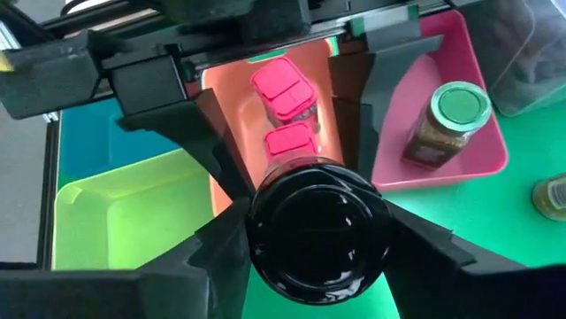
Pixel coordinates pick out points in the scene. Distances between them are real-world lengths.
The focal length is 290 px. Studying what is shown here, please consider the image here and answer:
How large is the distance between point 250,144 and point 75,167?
256 mm

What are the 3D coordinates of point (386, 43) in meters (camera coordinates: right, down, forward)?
(0.039, -0.045, 0.109)

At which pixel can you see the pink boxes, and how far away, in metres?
(281, 89), 0.286 metres

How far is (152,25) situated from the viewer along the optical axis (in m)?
0.451

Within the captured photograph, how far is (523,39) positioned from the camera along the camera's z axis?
259 mm

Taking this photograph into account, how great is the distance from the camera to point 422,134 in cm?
25.6

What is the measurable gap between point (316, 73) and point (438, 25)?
0.146 metres

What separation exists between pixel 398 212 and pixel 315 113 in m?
0.221

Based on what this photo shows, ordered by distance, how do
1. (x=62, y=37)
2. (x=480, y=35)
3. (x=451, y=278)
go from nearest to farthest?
(x=451, y=278) → (x=480, y=35) → (x=62, y=37)

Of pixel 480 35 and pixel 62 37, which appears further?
pixel 62 37

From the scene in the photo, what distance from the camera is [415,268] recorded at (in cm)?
7.6

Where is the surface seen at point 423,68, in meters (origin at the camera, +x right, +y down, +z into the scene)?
(0.173, -0.115, 0.357)

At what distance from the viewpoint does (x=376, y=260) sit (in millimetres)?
87

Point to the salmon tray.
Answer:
(222, 98)

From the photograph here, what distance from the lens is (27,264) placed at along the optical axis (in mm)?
370

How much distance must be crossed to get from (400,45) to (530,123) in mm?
320

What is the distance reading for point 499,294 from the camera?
5.0cm

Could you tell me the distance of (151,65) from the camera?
9.6 cm

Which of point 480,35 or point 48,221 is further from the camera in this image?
point 48,221
